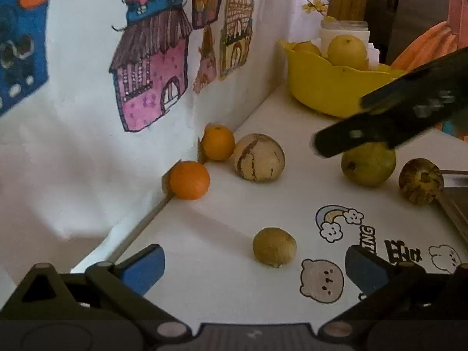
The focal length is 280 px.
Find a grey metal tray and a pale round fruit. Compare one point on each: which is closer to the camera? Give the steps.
Grey metal tray: pixel (467, 199), depth ≈ 29.4 cm
Pale round fruit: pixel (274, 247), depth ≈ 18.0 cm
Depths: 18.0 < 29.4
Answer: pale round fruit
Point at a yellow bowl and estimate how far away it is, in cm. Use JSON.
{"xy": [333, 90], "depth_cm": 39.4}
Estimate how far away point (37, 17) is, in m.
0.07
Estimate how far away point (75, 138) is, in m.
0.12
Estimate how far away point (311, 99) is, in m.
0.43
